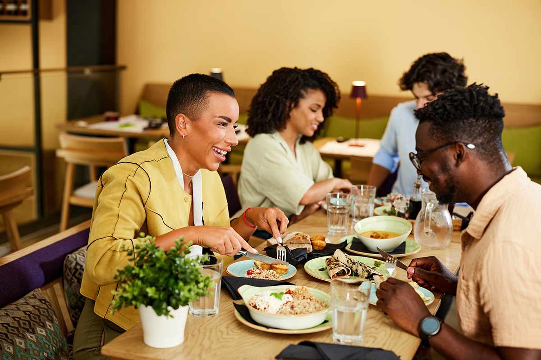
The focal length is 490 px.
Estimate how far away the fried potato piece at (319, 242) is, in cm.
174.5
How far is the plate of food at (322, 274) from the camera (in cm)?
152.5
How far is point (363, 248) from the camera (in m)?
1.771
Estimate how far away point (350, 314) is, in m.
1.114
